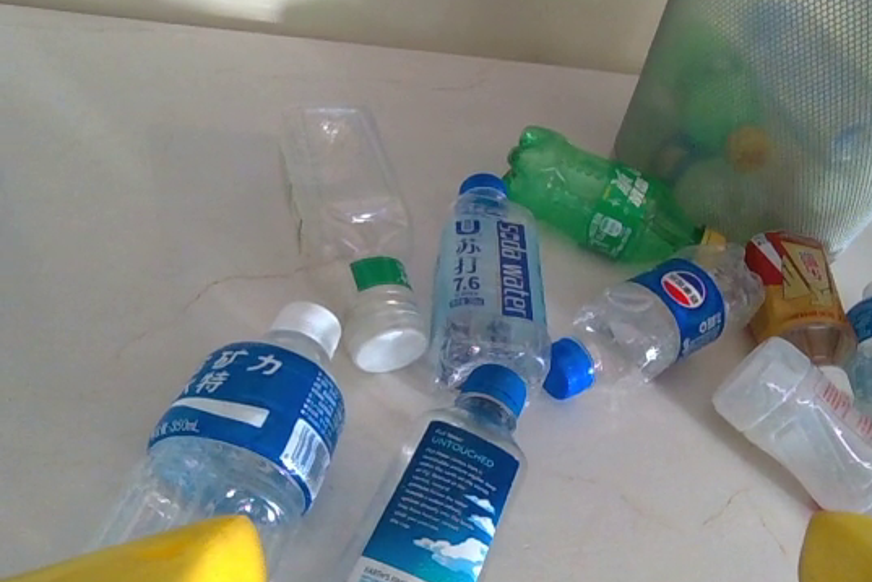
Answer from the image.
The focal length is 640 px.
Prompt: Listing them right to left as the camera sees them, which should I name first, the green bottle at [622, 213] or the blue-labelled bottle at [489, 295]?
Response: The green bottle

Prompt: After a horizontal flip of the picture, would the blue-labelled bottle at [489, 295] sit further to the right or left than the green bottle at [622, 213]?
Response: Right

